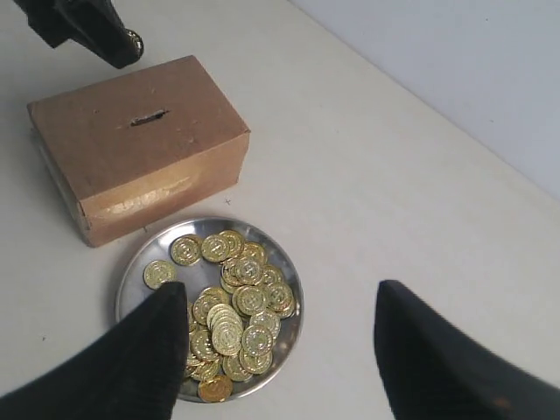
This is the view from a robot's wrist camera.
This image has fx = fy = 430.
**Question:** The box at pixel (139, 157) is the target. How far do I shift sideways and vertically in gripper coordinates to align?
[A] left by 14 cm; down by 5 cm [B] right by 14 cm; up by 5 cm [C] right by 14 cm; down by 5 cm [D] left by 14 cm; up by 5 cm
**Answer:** A

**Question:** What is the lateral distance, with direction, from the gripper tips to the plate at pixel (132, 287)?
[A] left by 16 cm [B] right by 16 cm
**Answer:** A

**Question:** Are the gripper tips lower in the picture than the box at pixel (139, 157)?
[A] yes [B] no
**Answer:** A

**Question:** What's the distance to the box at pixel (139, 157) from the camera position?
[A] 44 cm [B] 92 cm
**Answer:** A

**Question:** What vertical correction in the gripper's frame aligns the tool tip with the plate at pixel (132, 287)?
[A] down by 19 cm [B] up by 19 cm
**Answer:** A

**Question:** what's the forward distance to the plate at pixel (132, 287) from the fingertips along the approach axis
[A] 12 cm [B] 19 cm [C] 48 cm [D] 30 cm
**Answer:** D

